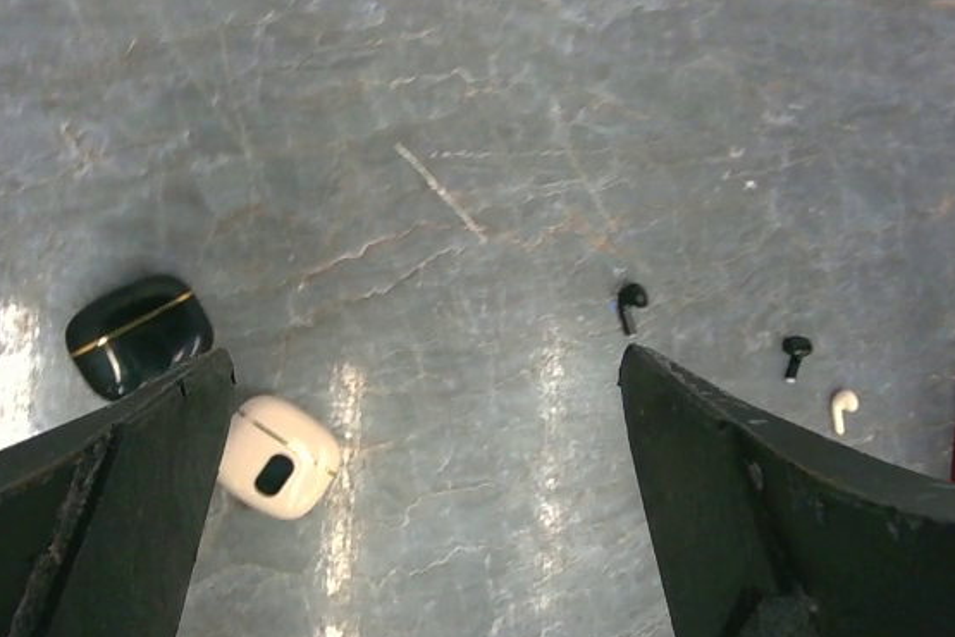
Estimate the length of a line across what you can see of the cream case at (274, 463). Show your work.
True size ~ 4.5 cm
Edges: (250, 505), (304, 411)
Apparent size = sqrt((304 - 250)**2 + (505 - 411)**2) = 108 px
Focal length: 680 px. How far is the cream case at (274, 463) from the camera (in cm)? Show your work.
Depth = focal length * true size / apparent size = 680 * 4.5 / 108 = 28.3 cm
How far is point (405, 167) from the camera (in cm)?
34.4
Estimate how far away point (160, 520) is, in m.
0.11
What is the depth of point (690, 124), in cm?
42.9
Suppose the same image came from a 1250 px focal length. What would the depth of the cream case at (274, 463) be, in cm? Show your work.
Depth = focal length * true size / apparent size = 1250 * 4.5 / 108 = 52.1 cm
